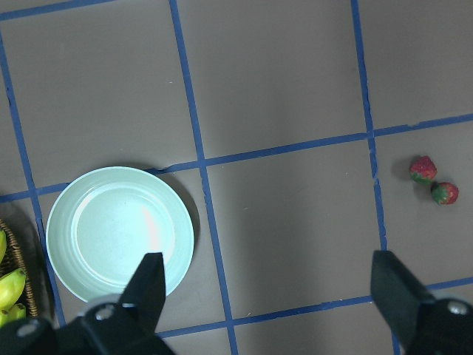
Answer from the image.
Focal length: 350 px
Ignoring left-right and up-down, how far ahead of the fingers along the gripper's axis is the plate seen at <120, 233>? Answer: Roughly 28.8 cm.
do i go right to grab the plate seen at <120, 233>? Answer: No.
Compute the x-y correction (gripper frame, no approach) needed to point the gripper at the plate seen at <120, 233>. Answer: Left by 18.3 cm / down by 10.0 cm.
